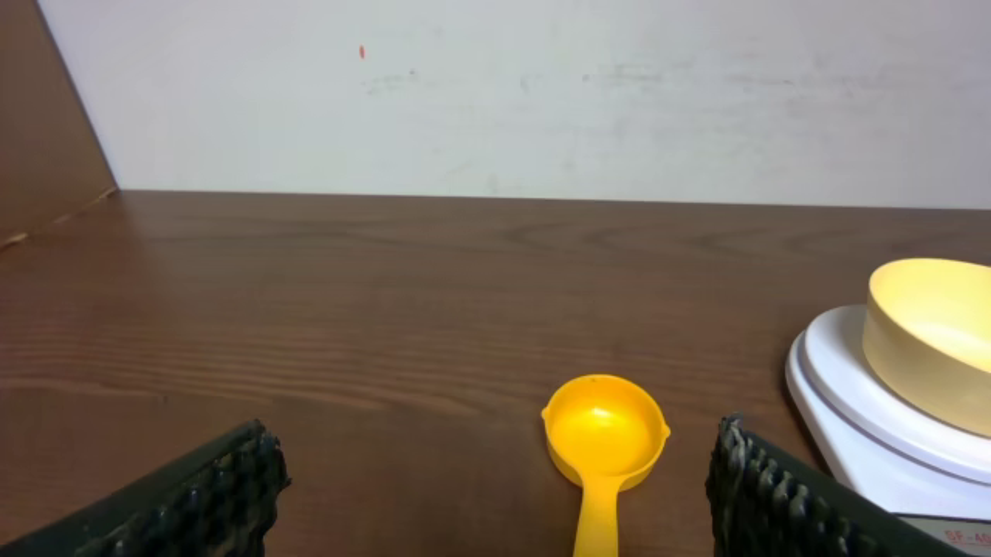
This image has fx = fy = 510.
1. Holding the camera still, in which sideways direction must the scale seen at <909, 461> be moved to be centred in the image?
left
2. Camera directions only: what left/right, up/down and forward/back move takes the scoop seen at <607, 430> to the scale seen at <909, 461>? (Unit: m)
0.150 right, 0.006 down and 0.036 back
